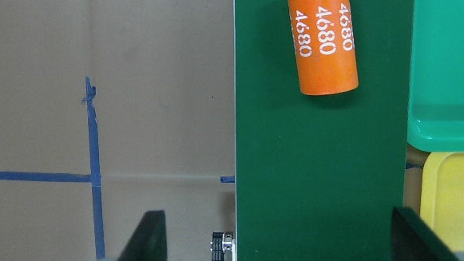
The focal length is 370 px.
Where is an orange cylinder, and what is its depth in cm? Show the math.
Pixel: (321, 21)
Endpoints: (294, 43), (352, 36)
Size in pixels = sqrt((352 - 294)^2 + (43 - 36)^2) = 58 px
Real size: about 4.5 cm
Depth = focal length * real size / size in pixels = 370 * 4.5 / 58 = 28.7 cm
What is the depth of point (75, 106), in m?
0.395
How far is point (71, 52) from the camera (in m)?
0.387
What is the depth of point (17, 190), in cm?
41.0
